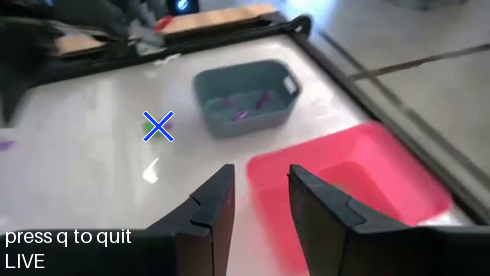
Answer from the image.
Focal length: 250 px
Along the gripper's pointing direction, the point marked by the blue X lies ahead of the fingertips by 27.9 centimetres.
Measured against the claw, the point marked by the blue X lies left.
